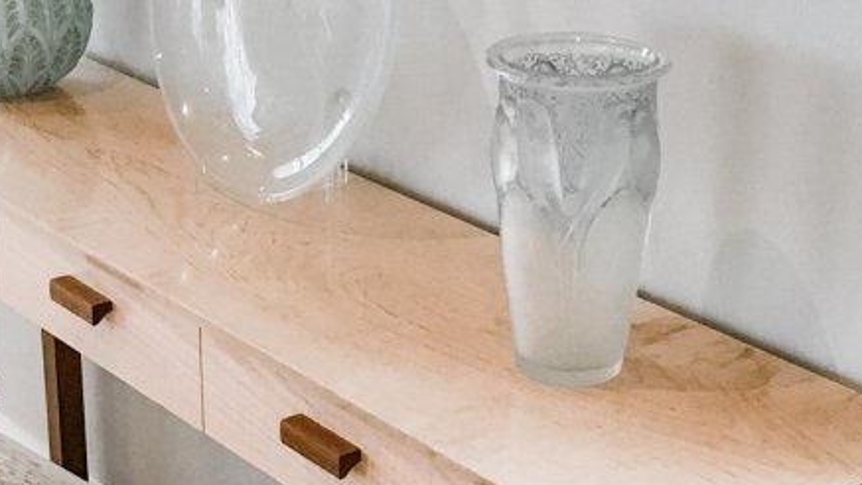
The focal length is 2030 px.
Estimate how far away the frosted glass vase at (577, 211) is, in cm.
139.2
